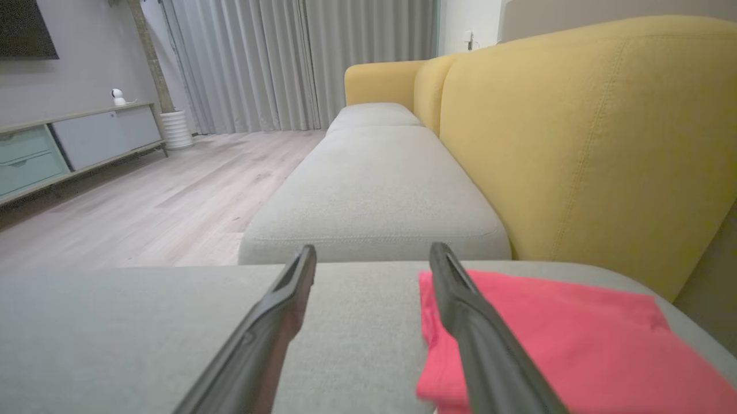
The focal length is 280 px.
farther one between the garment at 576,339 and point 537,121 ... point 537,121
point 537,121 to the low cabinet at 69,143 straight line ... 262.4 cm
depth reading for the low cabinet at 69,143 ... 176.9 cm
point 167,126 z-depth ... 277.9 cm
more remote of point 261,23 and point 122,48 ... point 261,23
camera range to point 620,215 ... 43.4 cm
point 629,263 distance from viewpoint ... 47.0 cm
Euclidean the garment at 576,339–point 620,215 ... 36.6 cm
